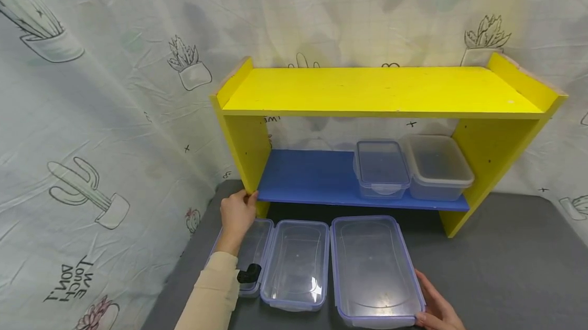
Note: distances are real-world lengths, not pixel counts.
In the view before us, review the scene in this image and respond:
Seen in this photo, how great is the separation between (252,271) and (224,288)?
7.2 centimetres

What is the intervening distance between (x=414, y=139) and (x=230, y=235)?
1.574ft

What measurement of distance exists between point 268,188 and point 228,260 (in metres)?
0.204

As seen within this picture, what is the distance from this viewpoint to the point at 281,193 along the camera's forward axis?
59.3 cm

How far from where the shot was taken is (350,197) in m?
0.579

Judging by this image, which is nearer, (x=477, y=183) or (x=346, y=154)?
(x=477, y=183)

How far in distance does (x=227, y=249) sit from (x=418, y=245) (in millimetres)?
462

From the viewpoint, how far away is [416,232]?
63.9 centimetres

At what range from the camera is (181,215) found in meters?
0.637

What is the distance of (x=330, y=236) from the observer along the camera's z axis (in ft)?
1.868

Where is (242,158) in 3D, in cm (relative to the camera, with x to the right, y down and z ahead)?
(-10.7, -1.5, 52.0)

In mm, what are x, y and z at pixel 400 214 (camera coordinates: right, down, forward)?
(306, 159, 690)

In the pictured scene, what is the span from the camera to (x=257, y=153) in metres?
0.609

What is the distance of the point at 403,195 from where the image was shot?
55.7 centimetres

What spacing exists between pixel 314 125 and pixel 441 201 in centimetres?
36.5

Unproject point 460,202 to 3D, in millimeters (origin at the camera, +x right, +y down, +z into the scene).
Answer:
(369, 92, 524)

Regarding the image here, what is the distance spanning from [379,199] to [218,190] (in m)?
0.524

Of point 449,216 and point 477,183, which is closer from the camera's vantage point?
point 477,183

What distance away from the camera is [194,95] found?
0.597 metres

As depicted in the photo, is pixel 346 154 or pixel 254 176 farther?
pixel 346 154

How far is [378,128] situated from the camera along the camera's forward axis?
621 millimetres
